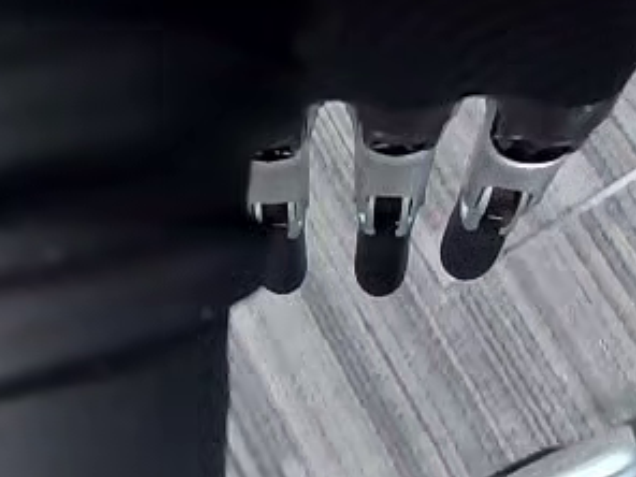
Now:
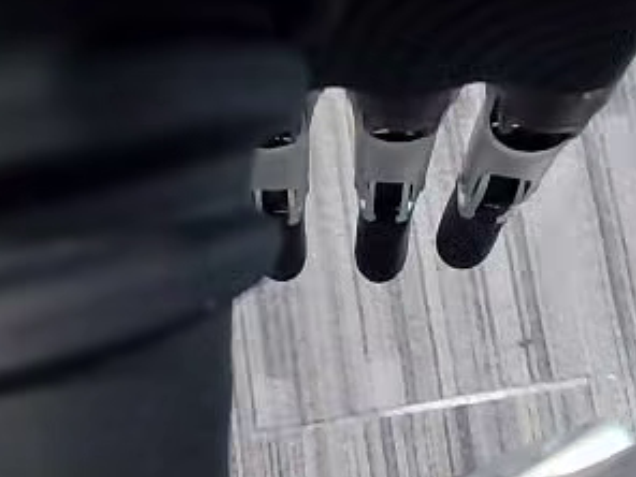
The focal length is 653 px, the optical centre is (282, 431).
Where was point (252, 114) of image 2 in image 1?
on the gripper
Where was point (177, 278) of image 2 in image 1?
on the gripper
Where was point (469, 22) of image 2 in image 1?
on the gripper
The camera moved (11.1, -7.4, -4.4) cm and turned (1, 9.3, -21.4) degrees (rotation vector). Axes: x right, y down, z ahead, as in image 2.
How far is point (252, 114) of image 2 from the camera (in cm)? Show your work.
Match in image 1: it moves with the camera, so can't triangulate
Estimated depth ≈ 5.2 cm
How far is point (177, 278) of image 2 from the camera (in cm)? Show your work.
Match in image 1: it moves with the camera, so can't triangulate
Estimated depth ≈ 4.9 cm
